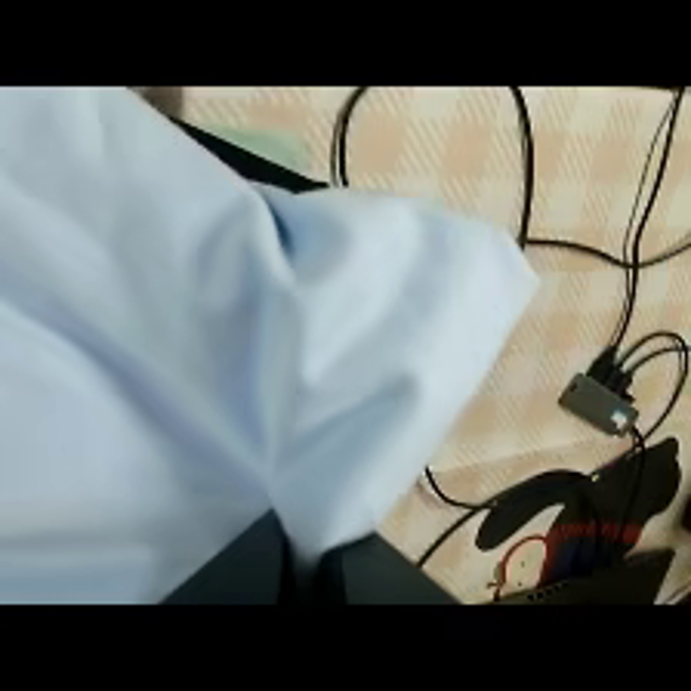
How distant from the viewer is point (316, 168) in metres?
0.436

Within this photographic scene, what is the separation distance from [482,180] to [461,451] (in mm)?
225

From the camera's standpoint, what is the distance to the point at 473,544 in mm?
656

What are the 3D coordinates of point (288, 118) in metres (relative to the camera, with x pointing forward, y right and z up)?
(0.416, -0.007, 0.156)

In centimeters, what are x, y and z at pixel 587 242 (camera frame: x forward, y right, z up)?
(58.4, 23.7, 11.7)

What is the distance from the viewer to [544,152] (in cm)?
52.6

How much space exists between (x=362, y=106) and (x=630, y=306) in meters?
0.348

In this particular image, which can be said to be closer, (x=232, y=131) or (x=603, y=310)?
(x=232, y=131)

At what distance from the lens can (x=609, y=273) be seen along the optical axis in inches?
24.06

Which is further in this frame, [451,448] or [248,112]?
[451,448]

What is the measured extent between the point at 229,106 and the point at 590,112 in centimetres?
29.5

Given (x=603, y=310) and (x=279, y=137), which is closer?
(x=279, y=137)

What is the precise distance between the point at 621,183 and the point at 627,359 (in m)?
0.175

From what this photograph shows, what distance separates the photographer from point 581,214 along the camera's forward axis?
22.37 inches

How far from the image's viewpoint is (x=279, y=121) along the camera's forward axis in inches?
16.29

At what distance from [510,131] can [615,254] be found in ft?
0.574

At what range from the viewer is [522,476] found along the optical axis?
0.656m

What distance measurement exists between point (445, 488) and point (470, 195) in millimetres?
248

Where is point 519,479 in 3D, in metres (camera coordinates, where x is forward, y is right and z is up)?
(0.656, 0.204, -0.089)

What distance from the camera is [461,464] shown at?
0.607 meters

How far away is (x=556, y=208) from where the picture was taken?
55.3 cm
